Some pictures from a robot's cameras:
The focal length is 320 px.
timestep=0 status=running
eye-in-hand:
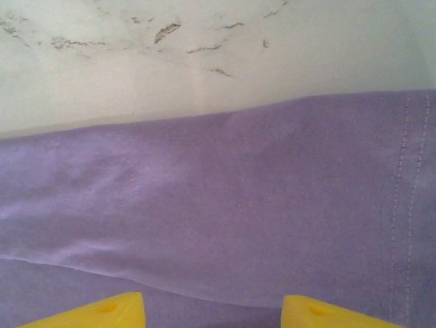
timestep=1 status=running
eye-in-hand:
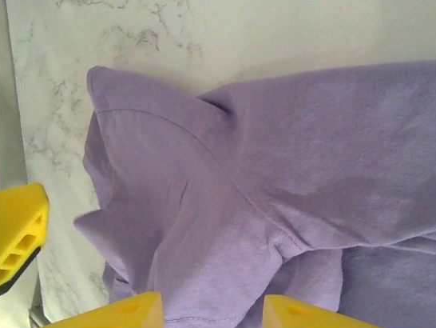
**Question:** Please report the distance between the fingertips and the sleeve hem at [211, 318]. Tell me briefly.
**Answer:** Around 2.5 inches, I'd say.

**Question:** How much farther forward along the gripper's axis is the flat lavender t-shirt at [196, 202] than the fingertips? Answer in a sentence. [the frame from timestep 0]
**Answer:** I'd say 3.0 inches.

